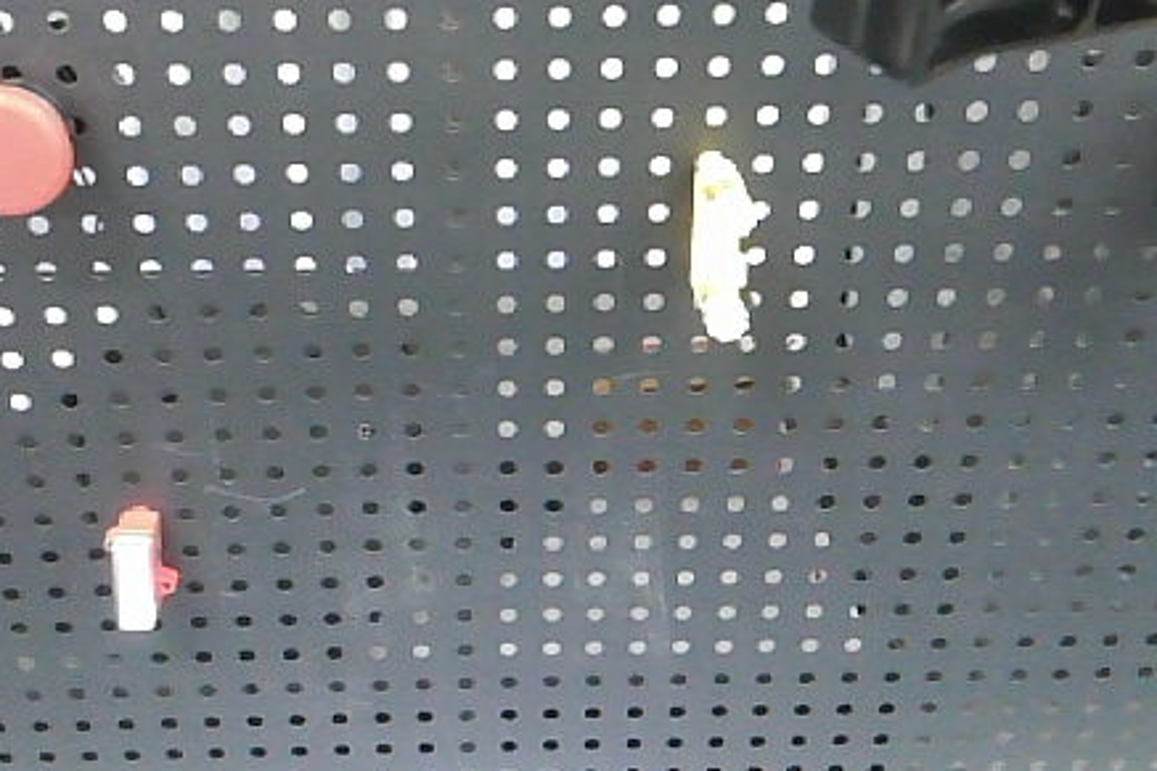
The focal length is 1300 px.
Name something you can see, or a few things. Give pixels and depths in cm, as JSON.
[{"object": "large red push button", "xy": [1, 149], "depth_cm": 36.4}, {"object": "black perforated pegboard panel", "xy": [284, 263], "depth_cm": 40.8}]
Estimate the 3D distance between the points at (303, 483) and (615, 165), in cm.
15.5
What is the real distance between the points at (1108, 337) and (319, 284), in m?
0.260
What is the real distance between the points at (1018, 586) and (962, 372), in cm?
9.4
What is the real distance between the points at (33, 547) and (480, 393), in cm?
16.7
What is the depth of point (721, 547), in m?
0.459
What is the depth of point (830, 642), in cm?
48.2
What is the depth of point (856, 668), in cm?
48.7
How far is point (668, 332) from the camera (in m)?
0.424
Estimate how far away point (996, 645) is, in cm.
48.4
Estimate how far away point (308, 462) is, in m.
0.441
